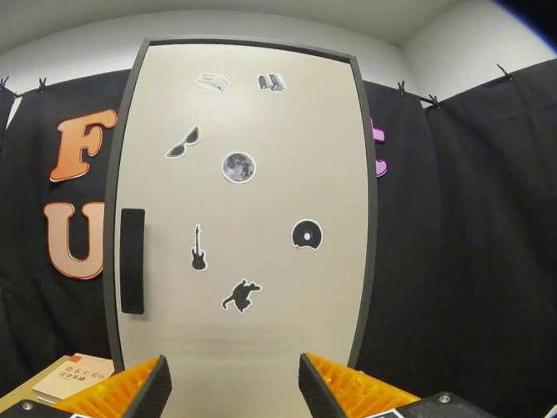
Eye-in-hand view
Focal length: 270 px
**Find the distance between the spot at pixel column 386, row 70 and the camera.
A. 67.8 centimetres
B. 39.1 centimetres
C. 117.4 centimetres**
C

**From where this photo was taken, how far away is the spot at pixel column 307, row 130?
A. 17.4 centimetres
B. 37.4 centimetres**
B

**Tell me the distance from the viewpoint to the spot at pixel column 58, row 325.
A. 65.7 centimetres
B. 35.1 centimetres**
A

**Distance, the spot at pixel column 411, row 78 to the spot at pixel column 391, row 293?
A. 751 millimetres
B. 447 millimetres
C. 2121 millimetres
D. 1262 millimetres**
D

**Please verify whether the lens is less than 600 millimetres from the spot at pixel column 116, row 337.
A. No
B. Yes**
B

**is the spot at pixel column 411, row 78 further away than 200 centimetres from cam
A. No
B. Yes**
A

